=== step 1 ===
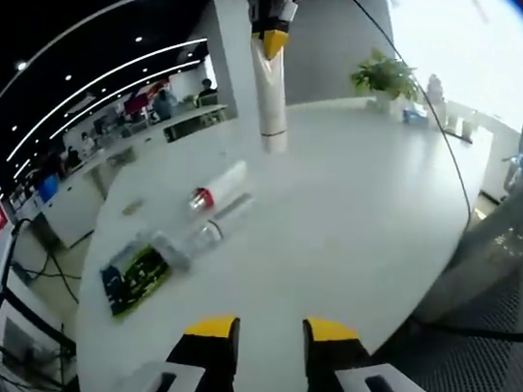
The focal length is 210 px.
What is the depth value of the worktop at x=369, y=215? 10.6 inches.
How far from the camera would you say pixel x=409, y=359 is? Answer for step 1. 3.9 inches.
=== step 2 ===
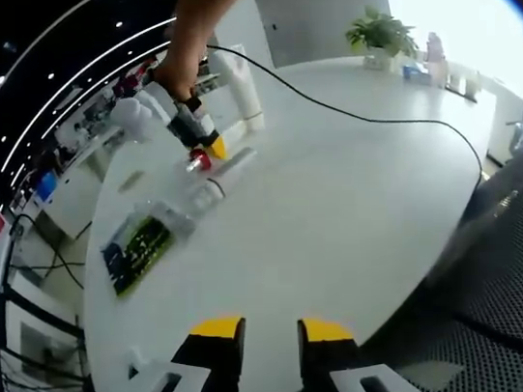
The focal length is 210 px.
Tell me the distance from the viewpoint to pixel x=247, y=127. 16.0 inches.
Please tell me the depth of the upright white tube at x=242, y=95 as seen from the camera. 13.9 inches.
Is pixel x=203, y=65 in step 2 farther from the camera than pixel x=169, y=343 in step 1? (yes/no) Yes.
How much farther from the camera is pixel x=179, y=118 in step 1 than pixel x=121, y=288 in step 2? 92.2 inches.
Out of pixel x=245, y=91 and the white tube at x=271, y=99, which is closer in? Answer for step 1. The white tube at x=271, y=99.
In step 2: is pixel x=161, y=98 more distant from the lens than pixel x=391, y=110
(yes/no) No.
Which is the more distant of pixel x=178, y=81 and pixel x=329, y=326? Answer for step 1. Pixel x=178, y=81.
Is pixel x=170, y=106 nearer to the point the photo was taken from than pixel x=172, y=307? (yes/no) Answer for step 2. No.
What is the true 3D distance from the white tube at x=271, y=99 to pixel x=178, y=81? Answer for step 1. 222.1 inches.
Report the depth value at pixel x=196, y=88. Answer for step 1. 187.8 inches.
